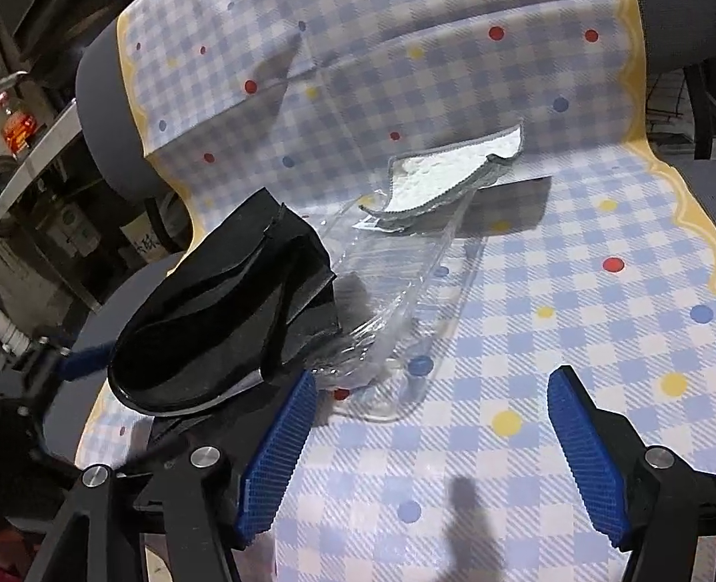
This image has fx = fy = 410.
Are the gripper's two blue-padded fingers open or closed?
Open, with a gap between them
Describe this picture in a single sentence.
A gripper with blue-padded fingers is held over a checked, dotted cover on a seat, where a black item, some clear plastic and a white piece with a grey edge are lying.
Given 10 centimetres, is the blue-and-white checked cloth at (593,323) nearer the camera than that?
nope
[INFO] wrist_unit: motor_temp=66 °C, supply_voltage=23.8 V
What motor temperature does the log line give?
The log line gives a motor temperature of 66 °C.
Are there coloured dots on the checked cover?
Yes, the cover has red, yellow and blue dots on it.
